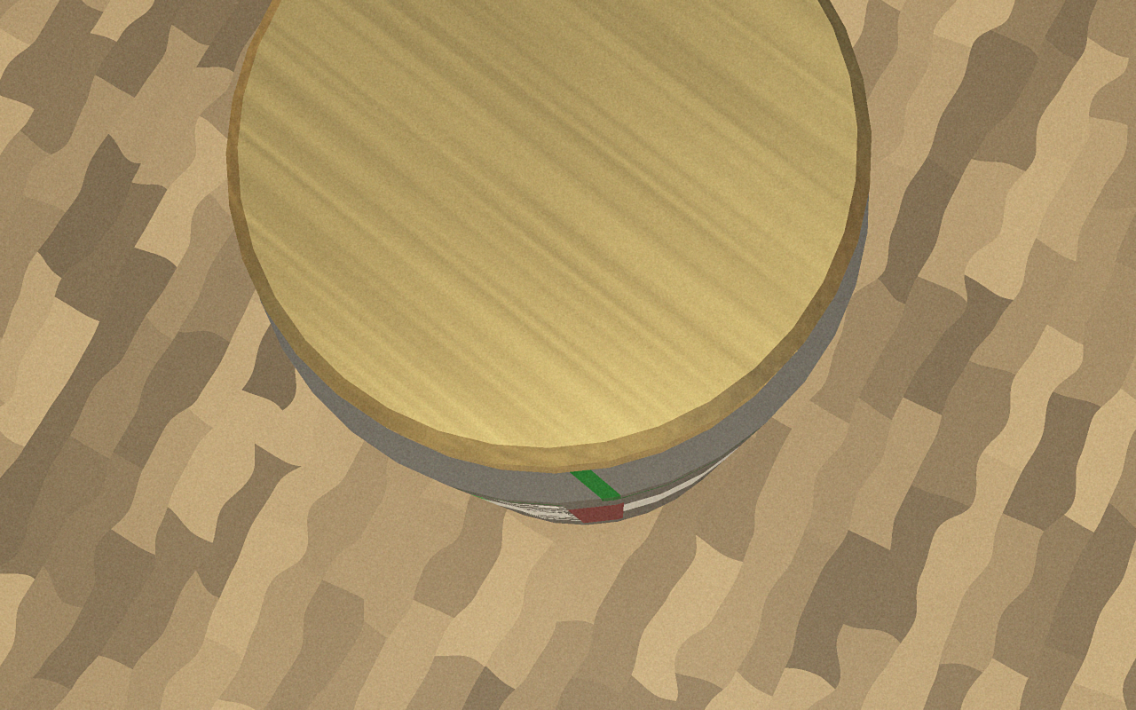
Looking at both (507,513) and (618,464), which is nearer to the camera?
(618,464)

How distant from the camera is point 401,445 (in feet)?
0.510

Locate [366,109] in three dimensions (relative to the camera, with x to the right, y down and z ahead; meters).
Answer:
(-0.024, -0.029, 0.144)

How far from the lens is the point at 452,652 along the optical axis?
0.281 meters

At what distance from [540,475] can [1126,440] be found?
184 millimetres

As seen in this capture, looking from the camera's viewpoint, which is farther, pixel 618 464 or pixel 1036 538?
pixel 1036 538

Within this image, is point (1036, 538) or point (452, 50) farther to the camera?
point (1036, 538)

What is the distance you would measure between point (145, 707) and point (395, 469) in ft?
0.256

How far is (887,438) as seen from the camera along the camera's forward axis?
28.4 cm

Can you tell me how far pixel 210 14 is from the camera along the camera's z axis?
1.011ft

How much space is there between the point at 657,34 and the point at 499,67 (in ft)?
0.062

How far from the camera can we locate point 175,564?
287 millimetres

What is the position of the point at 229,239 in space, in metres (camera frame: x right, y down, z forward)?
(-0.082, -0.028, 0.299)

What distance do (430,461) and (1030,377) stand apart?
180mm

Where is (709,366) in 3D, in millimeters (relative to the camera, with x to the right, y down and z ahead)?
(16, 1, 137)

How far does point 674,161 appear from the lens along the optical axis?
141mm

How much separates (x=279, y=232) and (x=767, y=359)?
5.8cm

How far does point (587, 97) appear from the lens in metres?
0.143

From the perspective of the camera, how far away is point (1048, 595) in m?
0.277

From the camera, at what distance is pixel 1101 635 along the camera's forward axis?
27.5 cm

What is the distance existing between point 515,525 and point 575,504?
0.401ft
